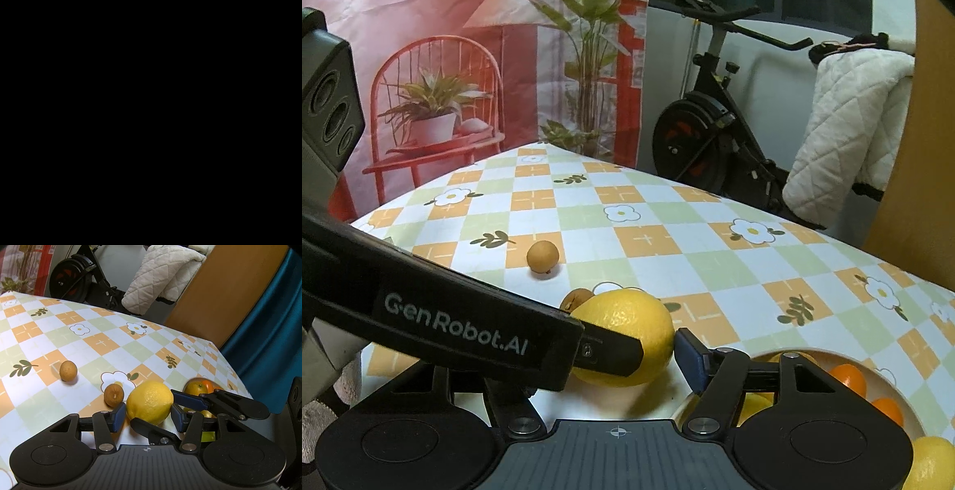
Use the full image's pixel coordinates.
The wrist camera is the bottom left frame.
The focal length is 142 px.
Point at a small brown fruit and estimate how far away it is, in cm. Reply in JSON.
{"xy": [113, 397], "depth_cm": 17.5}
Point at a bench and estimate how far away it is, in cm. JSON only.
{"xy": [56, 405], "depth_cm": 14.3}
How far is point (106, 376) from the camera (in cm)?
21.1
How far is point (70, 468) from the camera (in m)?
0.042
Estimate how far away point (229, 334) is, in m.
0.606
